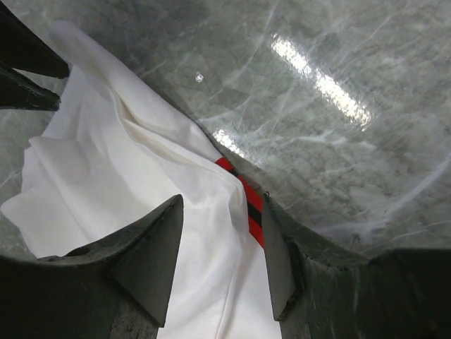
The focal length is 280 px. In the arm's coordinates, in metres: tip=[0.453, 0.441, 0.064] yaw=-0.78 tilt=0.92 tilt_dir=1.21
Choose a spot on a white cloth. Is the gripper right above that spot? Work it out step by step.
White cloth: at (116, 152)
Spot straight below the gripper: (241, 196)
Gap right in the image ≈ -0.129 m
Gap up in the image ≈ 0.026 m
Image right, in the arm's axes = (cos(yaw), sin(yaw)) = (cos(-0.78), sin(-0.78)) = (0.711, -0.703)
Image up, in the arm's axes = (-sin(yaw), cos(yaw)) = (0.703, 0.711)
Move = gap right × image right + gap up × image up = -0.129 × (0.711, -0.703) + 0.026 × (0.703, 0.711) = (-0.073, 0.109) m
Target = tip + move = (0.453, 0.441) + (-0.073, 0.109) = (0.380, 0.550) m
Distance to move = √((-0.073)² + 0.109²) = 0.131 m
Lined up (within 0.02 m)? 0.131 ≥ 0.02, so no
